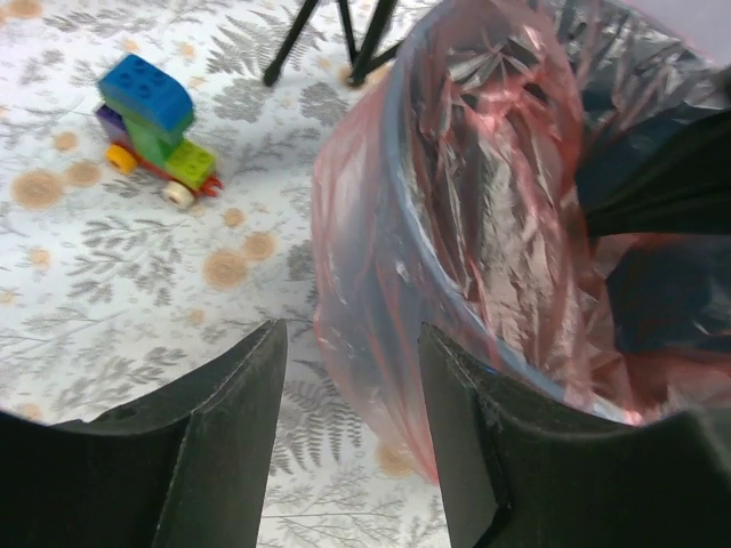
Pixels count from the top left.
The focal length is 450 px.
3D distance between the point at x=368, y=142 and the point at x=37, y=115 ... 40.4 cm
3D distance between the point at x=548, y=62 and the point at x=299, y=188 ... 29.7 cm
3D distance between the point at x=420, y=223 and the point at x=139, y=246 ... 32.7 cm
distance camera to the point at x=37, y=115 ... 42.6 cm
depth at the point at x=420, y=223 ... 17.8 cm
farther item, the point at x=368, y=142 vs the point at x=139, y=246 ... the point at x=139, y=246
deeper object, the point at x=548, y=62 vs the point at x=299, y=188 ... the point at x=299, y=188
the point at x=264, y=224 depth estimate ... 45.3 cm
